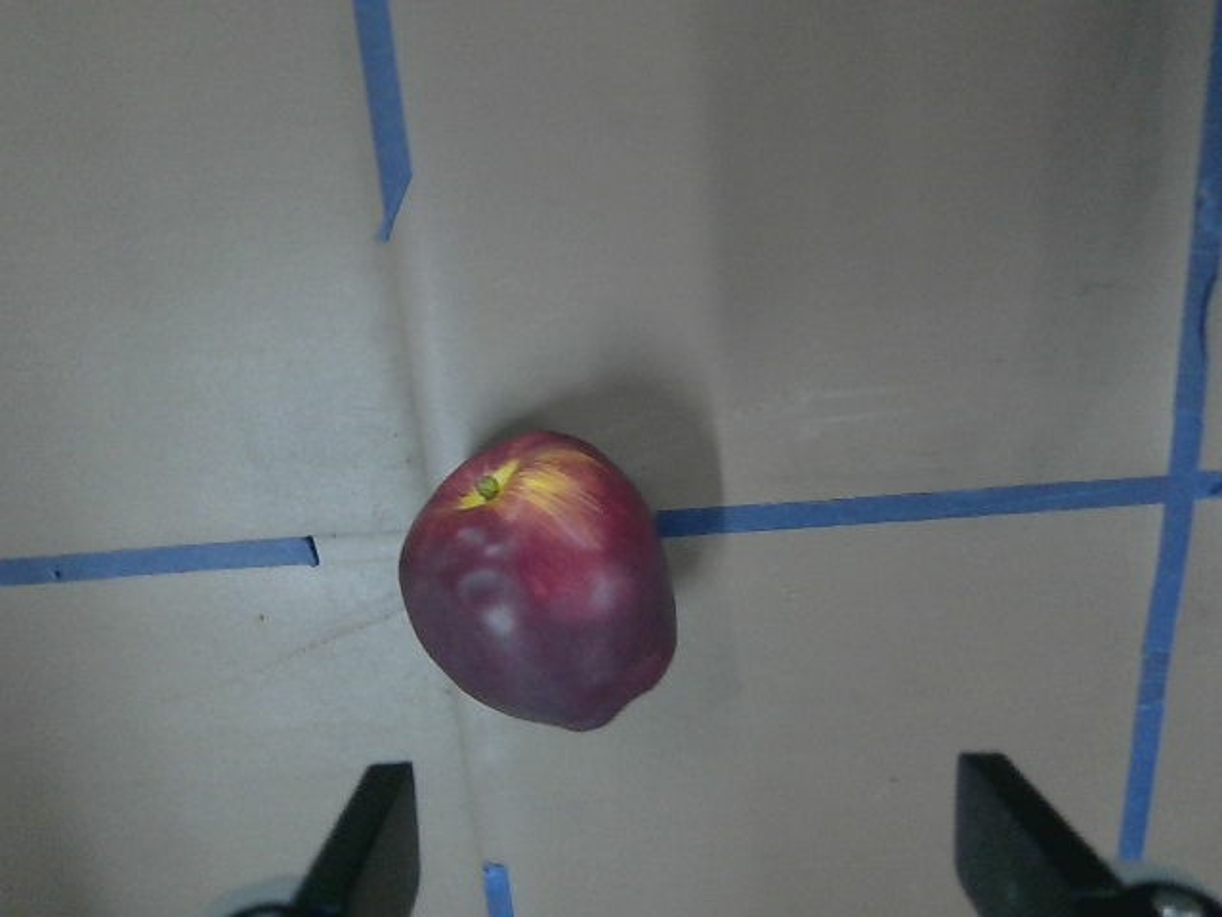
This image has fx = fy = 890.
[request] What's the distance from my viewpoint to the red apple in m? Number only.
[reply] 0.233
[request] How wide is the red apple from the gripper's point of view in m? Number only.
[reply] 0.082
